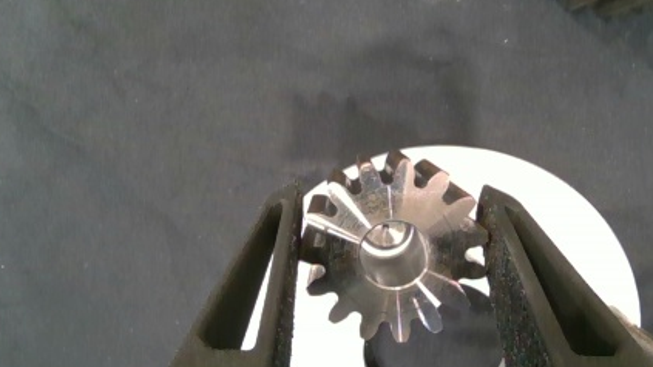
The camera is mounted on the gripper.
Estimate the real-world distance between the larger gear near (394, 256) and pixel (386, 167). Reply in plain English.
As the crow flies, the larger gear near (394, 256) to pixel (386, 167) is 0.021 m.
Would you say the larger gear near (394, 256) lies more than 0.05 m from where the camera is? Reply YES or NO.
YES
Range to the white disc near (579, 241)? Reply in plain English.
The camera sees the white disc near (579, 241) at a depth of 0.155 m.
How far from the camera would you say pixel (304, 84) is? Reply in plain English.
Relative to the camera, pixel (304, 84) sits at a depth of 0.162 m.
